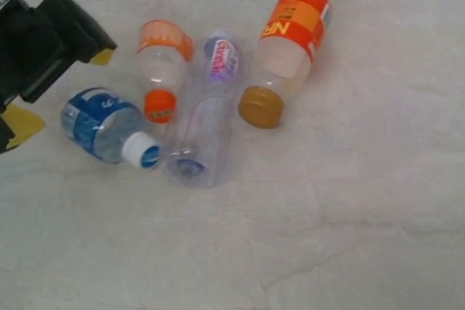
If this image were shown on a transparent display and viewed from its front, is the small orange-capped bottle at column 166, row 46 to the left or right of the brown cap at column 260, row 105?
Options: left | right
left
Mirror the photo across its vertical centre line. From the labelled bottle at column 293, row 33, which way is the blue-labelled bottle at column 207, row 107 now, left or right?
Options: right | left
right
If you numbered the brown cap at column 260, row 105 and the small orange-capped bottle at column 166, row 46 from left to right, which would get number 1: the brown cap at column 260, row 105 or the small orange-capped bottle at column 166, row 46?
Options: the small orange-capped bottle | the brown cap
the small orange-capped bottle
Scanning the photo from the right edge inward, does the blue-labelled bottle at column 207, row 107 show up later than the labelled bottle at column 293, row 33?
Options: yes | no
yes
